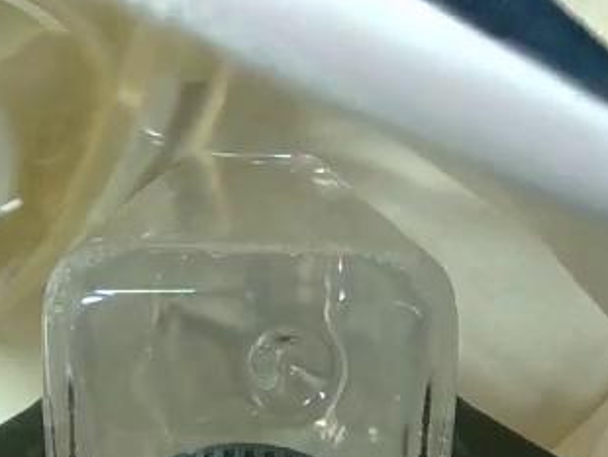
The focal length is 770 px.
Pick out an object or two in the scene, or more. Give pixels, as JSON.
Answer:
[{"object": "clear dark-capped bottle", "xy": [248, 365]}]

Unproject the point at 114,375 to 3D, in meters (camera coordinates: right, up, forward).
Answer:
(-0.025, -0.020, 0.100)

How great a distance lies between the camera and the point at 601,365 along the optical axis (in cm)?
29.7

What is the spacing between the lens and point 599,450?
26.3 centimetres

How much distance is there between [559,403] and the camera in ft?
0.983

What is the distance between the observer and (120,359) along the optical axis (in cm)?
10.0

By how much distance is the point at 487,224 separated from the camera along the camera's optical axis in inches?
11.40

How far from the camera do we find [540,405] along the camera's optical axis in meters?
0.300

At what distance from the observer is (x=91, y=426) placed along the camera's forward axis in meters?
0.101

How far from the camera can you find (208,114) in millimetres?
258
